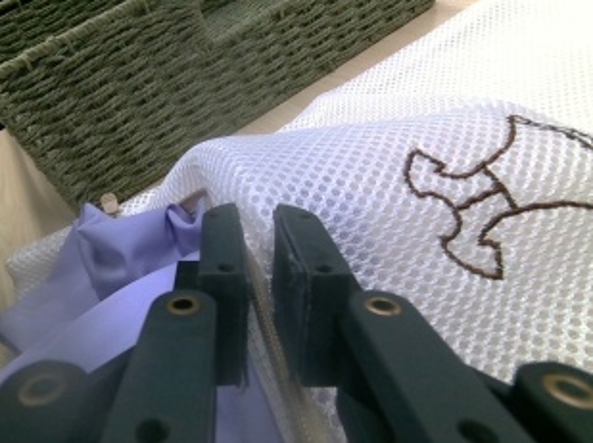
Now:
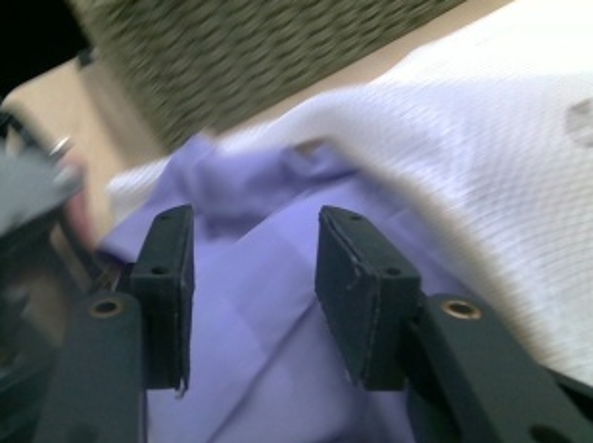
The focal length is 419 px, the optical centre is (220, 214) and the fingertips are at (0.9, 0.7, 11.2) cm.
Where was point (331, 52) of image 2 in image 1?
[240, 105]
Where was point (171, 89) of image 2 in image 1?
[74, 156]
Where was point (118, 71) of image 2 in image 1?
[18, 142]
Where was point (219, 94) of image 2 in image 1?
[128, 156]
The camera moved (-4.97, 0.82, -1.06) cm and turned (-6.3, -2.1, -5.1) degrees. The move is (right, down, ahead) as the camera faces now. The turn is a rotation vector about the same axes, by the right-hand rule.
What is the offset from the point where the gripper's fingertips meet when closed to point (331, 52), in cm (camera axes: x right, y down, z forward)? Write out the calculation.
In image 1: (240, 105)
Lens distortion: small
Without the rotation = (240, 105) rotated by (6.3, 2.1, 5.1) degrees = (269, 57)
Parallax in x = 269 - 331 = -62 px
Pixels from centre = 269 - 220 = 49 px
Depth = (focal length * move right - pixels from centre * move ahead) / parallax = (419 * (-4.97) - 49 * (-1.06)) / (-62) = (-2082.43 - (-51.94)) / (-62) = -2030.49 / (-62) = 32.7 cm
Right of the camera = (x - centre x) * depth / focal length = (331 - 220) * 32.7 / 419 = 8.7 cm
Down from the camera = (y - centre y) * depth / focal length = (52 - 214) * 32.7 / 419 = -12.6 cm
From the fingertips = (right, down, depth) - fingertips = (8.7, -12.6, 32.7) - (0.9, 0.7, 11.2) = (7.8, -13.3, 21.5) cm
Would the fingertips close on that exact spot? no
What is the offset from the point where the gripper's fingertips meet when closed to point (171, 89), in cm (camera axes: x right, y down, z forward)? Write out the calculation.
In image 1: (74, 156)
Lens distortion: small
Without the rotation = (74, 156) rotated by (6.3, 2.1, 5.1) degrees = (96, 97)
Parallax in x = 96 - 171 = -75 px
Pixels from centre = 96 - 220 = -124 px
Depth = (focal length * move right - pixels from centre * move ahead) / parallax = (419 * (-4.97) - (-124) * (-1.06)) / (-75) = (-2082.43 - 131.44) / (-75) = -2213.87 / (-75) = 29.5 cm
Right of the camera = (x - centre x) * depth / focal length = (171 - 220) * 29.5 / 419 = -3.4 cm
Down from the camera = (y - centre y) * depth / focal length = (89 - 214) * 29.5 / 419 = -8.8 cm
From the fingertips = (right, down, depth) - fingertips = (-3.4, -8.8, 29.5) - (0.9, 0.7, 11.2) = (-4.3, -9.5, 18.3) cm
Would the fingertips close on that exact spot? no
